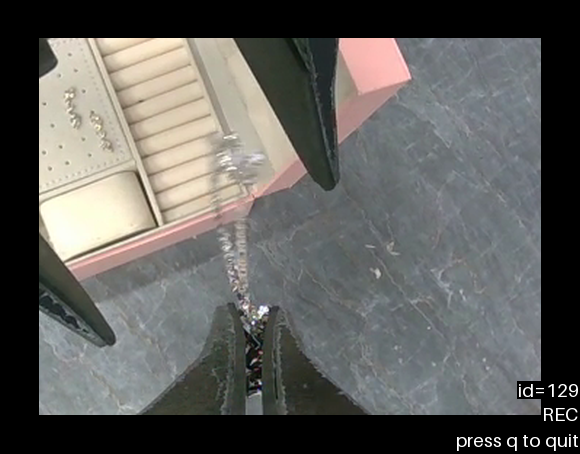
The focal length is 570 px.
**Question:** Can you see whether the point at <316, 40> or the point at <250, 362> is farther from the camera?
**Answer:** the point at <316, 40>

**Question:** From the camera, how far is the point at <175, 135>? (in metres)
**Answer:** 0.408 metres

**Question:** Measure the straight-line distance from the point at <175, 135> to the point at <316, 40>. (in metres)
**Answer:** 0.274 metres

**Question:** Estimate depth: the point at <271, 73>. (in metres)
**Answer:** 0.178 metres

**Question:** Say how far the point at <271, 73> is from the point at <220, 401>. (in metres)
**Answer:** 0.118 metres

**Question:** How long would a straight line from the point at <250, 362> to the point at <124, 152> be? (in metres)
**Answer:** 0.315 metres

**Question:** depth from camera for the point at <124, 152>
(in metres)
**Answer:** 0.395 metres

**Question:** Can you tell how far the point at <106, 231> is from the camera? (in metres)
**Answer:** 0.384 metres

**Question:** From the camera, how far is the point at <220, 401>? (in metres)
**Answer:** 0.086 metres

